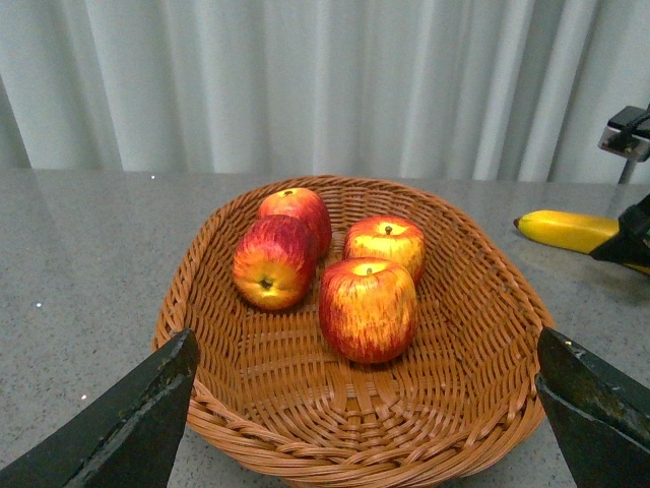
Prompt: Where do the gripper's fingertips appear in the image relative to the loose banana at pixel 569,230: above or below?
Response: below

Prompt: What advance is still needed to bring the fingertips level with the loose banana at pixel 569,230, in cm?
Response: 31.6

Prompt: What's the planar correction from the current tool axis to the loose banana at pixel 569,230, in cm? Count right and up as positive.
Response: [26.0, -13.3]

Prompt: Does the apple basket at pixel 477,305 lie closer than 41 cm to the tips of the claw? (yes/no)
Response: yes

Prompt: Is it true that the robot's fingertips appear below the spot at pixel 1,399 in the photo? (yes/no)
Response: no

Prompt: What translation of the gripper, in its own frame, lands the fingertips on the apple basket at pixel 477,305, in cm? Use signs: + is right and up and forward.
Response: [10.4, -11.5, 16.0]

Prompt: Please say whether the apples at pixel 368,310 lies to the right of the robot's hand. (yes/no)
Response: yes

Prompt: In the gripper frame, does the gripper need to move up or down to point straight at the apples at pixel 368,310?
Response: down

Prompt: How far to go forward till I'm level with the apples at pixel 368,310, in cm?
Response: 12.4

